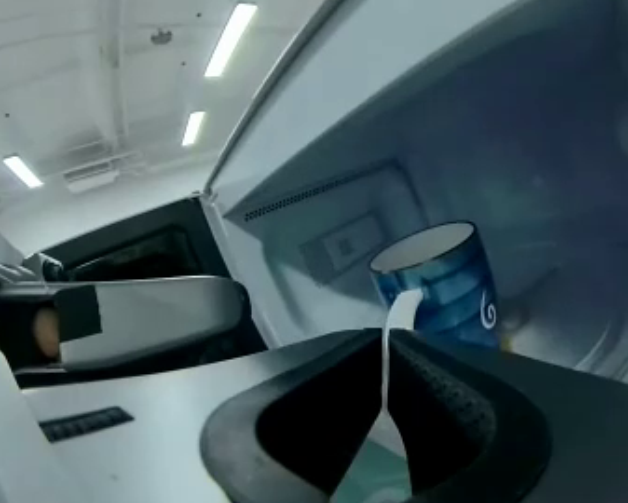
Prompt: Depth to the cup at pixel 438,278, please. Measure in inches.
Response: Seen from the camera, the cup at pixel 438,278 lies at a depth of 5.8 inches.

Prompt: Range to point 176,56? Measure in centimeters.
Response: Seen from the camera, point 176,56 lies at a depth of 321.0 centimeters.

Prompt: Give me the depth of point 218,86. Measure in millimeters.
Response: The range from the camera to point 218,86 is 4356 millimeters.

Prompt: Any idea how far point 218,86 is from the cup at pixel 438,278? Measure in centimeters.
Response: The actual distance between point 218,86 and the cup at pixel 438,278 is close to 531.4 centimeters.

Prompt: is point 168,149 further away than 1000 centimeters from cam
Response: no

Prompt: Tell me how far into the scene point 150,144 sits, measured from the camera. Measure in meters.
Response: Along the camera's viewing axis, point 150,144 is 4.874 meters out.

